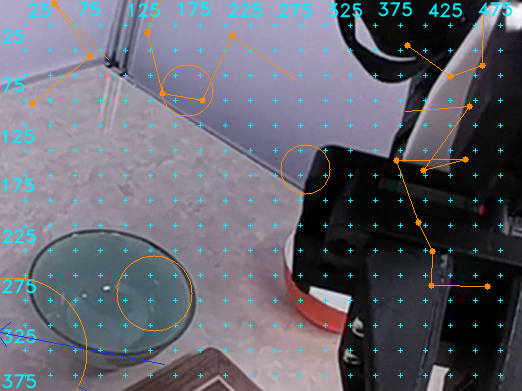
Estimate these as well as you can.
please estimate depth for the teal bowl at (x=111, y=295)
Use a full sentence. The camera is separated from the teal bowl at (x=111, y=295) by 17.0 inches.
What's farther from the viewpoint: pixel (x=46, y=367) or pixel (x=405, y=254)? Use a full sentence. Depth comparison of pixel (x=46, y=367) and pixel (x=405, y=254): the farther is pixel (x=46, y=367).
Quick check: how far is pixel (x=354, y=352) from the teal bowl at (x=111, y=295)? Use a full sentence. The distance separating pixel (x=354, y=352) and the teal bowl at (x=111, y=295) is roughly 12.1 inches.
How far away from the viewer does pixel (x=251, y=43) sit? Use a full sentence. As far as I can tell, pixel (x=251, y=43) is 29.5 inches from the camera.
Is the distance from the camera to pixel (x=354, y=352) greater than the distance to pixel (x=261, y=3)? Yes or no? no
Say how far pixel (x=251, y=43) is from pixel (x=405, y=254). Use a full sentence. The segment joining pixel (x=251, y=43) and pixel (x=405, y=254) has a length of 25.7 inches.
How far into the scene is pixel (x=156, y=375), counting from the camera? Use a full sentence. The scene depth at pixel (x=156, y=375) is 15.4 inches.
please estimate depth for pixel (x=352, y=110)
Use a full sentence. The camera is separated from pixel (x=352, y=110) by 27.8 inches.
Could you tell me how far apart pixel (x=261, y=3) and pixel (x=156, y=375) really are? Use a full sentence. Going straight from pixel (x=261, y=3) to pixel (x=156, y=375) covers 19.8 inches.
